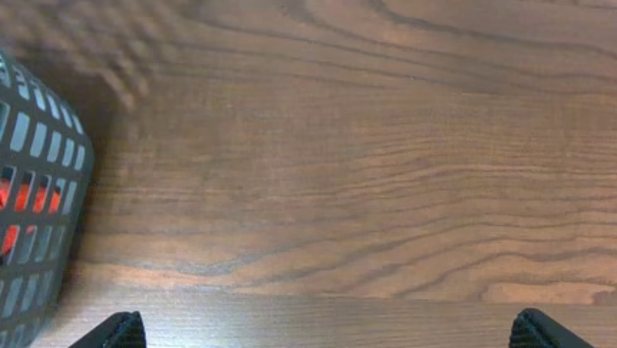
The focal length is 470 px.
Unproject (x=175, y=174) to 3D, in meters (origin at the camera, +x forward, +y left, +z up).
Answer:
(0.428, 0.120, 0.000)

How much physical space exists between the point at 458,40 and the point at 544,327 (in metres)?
0.401

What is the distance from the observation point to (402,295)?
407 mm

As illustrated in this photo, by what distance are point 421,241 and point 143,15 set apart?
33.7 centimetres

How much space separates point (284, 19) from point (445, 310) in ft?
1.014

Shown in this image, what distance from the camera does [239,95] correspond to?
1.437 feet

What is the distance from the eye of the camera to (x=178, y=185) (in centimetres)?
42.6

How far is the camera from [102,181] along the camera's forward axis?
16.83 inches

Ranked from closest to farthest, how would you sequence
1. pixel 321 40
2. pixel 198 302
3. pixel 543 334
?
pixel 543 334, pixel 198 302, pixel 321 40

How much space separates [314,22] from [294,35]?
0.076ft

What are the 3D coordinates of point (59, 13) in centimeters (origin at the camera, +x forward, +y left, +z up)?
(45.3, 23.6, 15.2)

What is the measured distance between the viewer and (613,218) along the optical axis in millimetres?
415

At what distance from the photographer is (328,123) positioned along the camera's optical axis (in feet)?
1.419

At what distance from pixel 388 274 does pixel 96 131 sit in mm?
296

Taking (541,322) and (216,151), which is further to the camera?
(216,151)

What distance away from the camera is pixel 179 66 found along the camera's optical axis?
0.443 metres

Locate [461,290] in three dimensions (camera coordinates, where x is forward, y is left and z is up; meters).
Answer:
(0.407, -0.137, -0.104)

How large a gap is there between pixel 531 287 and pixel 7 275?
1.357ft

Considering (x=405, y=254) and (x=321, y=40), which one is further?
(x=321, y=40)

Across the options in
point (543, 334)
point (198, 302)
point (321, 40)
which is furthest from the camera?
point (321, 40)

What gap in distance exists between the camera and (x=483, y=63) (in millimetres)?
439

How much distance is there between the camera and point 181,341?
405mm
